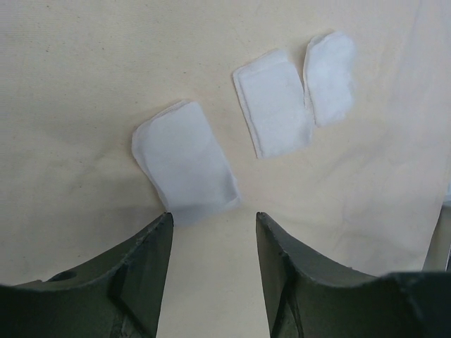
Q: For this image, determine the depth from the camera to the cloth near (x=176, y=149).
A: About 16.4 cm.
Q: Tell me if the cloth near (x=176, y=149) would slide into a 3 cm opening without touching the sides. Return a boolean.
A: False
